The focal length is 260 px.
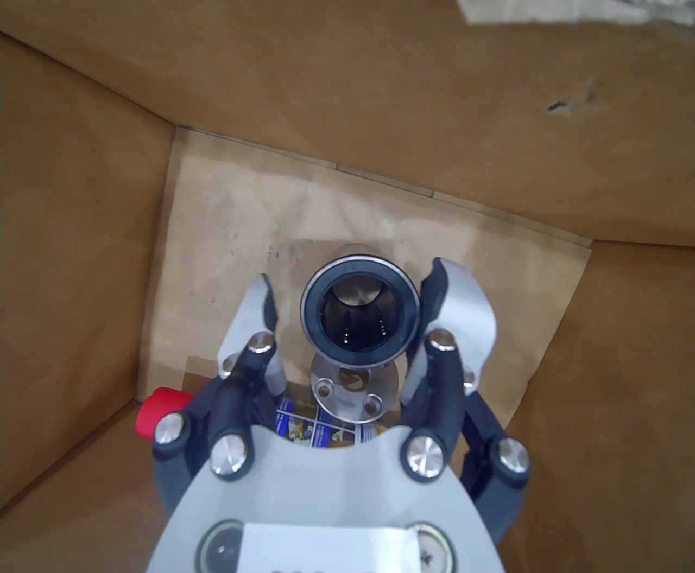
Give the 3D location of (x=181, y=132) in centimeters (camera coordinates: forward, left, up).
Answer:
(16.4, 10.3, 9.6)

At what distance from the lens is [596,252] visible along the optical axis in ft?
0.51

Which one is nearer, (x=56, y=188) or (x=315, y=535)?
(x=315, y=535)

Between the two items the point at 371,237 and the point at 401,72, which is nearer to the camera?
the point at 401,72

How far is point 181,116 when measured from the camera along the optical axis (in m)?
0.14

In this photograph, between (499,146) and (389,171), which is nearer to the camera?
(499,146)

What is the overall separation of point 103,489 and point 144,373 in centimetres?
8.1

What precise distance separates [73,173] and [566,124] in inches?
7.34

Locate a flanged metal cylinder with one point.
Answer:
(360, 316)

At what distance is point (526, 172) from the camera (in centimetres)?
9.3

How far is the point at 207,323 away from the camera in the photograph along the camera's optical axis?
0.19 m

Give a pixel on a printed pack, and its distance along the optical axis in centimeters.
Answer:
(314, 428), 15.2 centimeters

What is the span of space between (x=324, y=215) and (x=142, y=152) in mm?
113

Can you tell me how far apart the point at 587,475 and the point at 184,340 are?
0.866ft

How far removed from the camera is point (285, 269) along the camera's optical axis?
17.8 centimetres

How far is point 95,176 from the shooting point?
123 millimetres

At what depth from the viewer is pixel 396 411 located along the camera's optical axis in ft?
0.62

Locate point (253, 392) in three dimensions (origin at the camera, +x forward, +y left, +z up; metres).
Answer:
(0.077, 0.025, -0.034)

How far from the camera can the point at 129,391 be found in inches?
7.72
